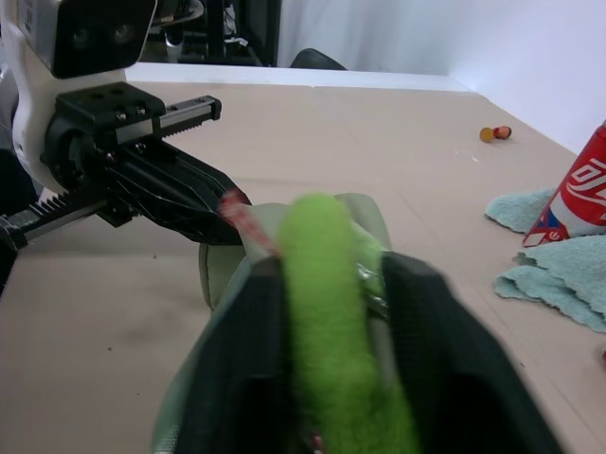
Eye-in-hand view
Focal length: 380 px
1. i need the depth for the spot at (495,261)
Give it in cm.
37.6 centimetres, roughly.
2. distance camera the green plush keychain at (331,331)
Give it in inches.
Roughly 3.0 inches from the viewpoint.
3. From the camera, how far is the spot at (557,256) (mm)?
Looks like 345 millimetres.
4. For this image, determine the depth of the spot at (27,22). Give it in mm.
That's 141 millimetres.
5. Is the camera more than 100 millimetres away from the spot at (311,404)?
No
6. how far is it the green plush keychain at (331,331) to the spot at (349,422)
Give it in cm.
It comes to 1.7 centimetres.
